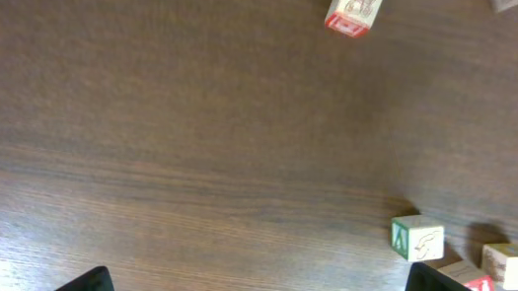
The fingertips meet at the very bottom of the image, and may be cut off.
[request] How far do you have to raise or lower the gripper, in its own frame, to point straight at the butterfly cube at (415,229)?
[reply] down by 87mm
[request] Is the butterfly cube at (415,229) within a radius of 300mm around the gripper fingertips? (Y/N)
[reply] Y
